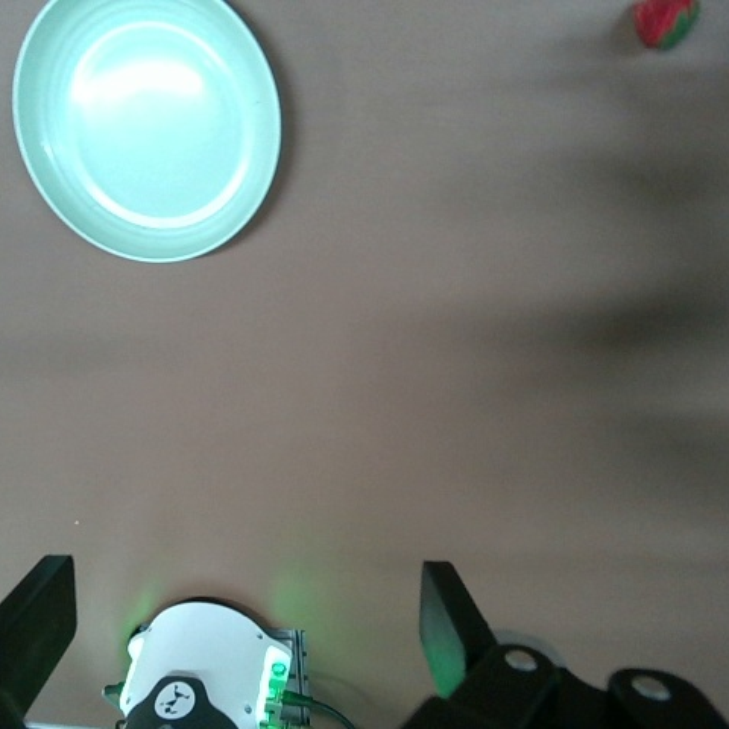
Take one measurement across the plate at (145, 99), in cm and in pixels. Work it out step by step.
True size ≈ 19.7 cm
Edges: (15, 131), (280, 131)
Size in the image = 280 - 15 = 265 px
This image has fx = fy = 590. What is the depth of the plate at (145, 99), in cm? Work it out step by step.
Distance = focal length · true size / size in the image = 590 · 19.7 / 265 = 43.9 cm
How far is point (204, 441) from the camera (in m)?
0.558
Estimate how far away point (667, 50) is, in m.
0.387
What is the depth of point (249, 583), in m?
0.628
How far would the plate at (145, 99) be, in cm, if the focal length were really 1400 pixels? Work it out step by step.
Distance = focal length · true size / size in the image = 1400 · 19.7 / 265 = 104.1 cm
